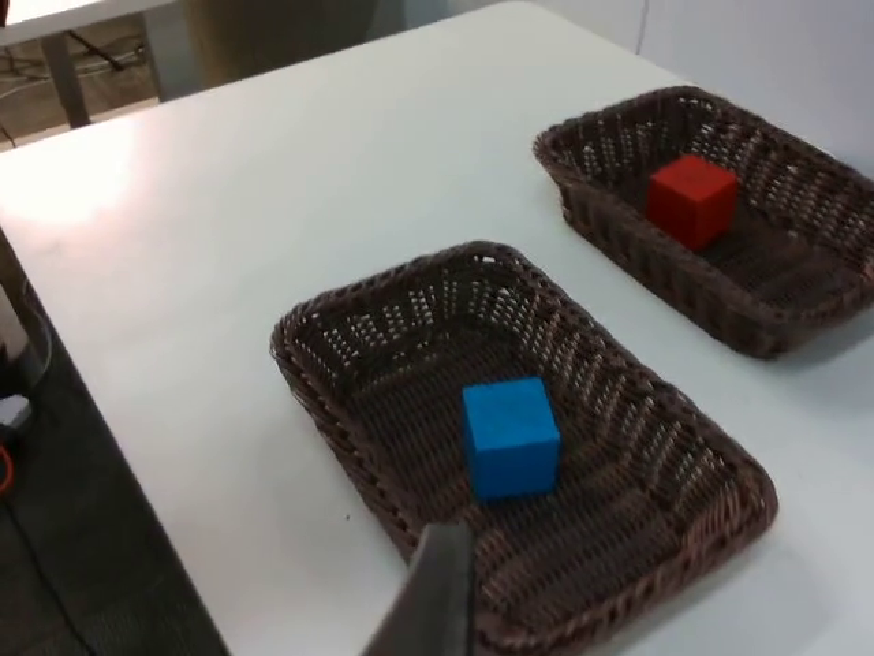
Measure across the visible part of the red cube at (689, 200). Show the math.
Actual size: about 7.4 cm
Edge pixels: (650, 181), (730, 220)
Size in pixels = sqrt((730 - 650)^2 + (220 - 181)^2) = 89 px
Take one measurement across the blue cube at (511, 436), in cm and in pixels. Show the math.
Actual size: about 6.8 cm
Edge pixels: (504, 383), (520, 495)
Size in pixels = sqrt((520 - 504)^2 + (495 - 383)^2) = 113 px
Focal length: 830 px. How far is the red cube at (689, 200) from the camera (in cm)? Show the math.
Distance = focal length * actual size / size in pixels = 830 * 7.4 / 89 = 69.0 cm
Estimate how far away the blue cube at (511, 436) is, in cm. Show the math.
Distance = focal length * actual size / size in pixels = 830 * 6.8 / 113 = 49.9 cm
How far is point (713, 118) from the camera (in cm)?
73.5
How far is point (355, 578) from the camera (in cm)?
47.7
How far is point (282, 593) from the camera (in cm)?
47.1
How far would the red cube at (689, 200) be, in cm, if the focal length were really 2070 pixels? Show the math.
Distance = focal length * actual size / size in pixels = 2070 * 7.4 / 89 = 172.1 cm
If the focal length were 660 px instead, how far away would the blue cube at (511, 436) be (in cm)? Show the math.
Distance = focal length * actual size / size in pixels = 660 * 6.8 / 113 = 39.7 cm
